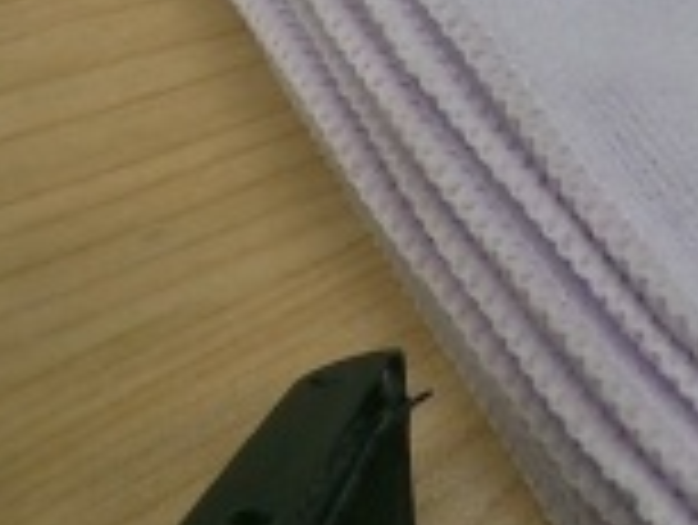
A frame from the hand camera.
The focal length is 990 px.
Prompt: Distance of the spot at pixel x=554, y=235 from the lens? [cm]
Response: It's about 10 cm away.

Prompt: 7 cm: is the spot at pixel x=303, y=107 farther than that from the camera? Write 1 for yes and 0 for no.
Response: 1

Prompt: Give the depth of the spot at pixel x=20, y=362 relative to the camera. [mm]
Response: The depth is 127 mm.

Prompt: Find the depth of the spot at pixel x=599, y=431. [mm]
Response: It's roughly 93 mm from the lens.

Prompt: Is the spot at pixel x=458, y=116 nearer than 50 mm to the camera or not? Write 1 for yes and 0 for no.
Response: 0

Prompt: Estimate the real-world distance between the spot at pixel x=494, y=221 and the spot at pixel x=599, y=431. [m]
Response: Close to 0.03 m.

